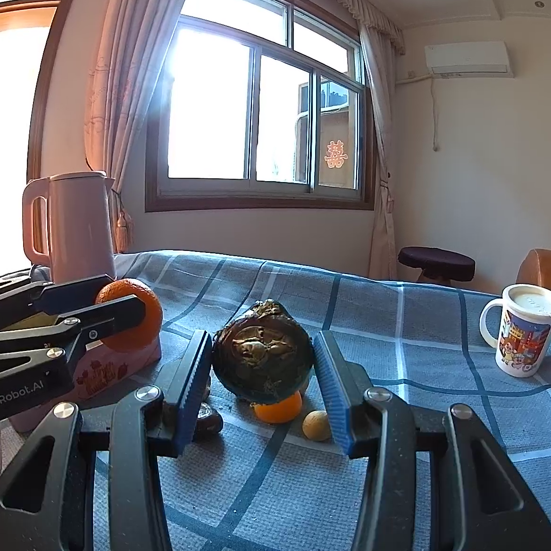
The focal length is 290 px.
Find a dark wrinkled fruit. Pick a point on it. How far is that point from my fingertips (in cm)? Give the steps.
Where the fingertips would meet: pixel (262, 342), depth ~ 12.9 cm
Dark wrinkled fruit: pixel (263, 355), depth ~ 10.7 cm
Forward = object depth - fingertip depth = 10.7 - 12.9 = -2.2 cm
Right of the fingertips ~ 0.0 cm
Down from the fingertips ~ -0.1 cm
Straight-line distance = sqrt(forward**2 + right**2 + down**2) = sqrt((-2.2)**2 + 0.0**2 + (-0.1)**2) = 2.2 cm
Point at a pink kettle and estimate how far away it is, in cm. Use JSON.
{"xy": [80, 245], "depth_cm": 45.5}
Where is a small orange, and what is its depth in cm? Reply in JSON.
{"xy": [132, 338], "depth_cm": 16.2}
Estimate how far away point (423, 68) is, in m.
1.863
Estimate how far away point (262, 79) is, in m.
1.527
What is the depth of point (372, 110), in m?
2.057
